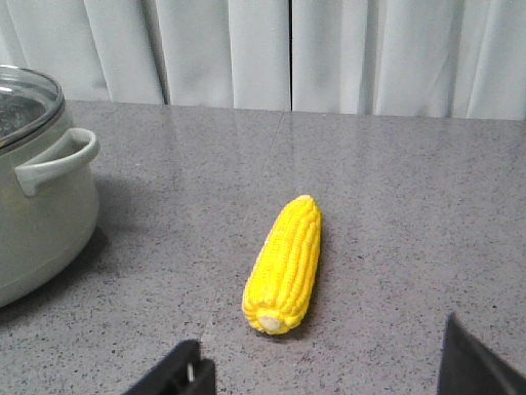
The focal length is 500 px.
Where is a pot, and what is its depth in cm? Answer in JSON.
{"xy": [43, 192], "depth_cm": 38.8}
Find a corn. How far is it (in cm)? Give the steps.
Position in the image: (280, 282)
Opposite edges: (259, 252), (314, 275)
Size in pixels = √((314 − 259)² + (275 − 252)²) = 60 px
Physical size ≈ 4.9 cm
Depth = focal length × physical size ÷ size in pixels = 500 × 4.9 ÷ 60 = 40.8 cm
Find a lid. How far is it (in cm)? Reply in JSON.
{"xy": [27, 100], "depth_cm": 45.6}
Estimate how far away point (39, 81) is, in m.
0.460
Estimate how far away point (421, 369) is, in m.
0.374
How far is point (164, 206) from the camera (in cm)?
55.2
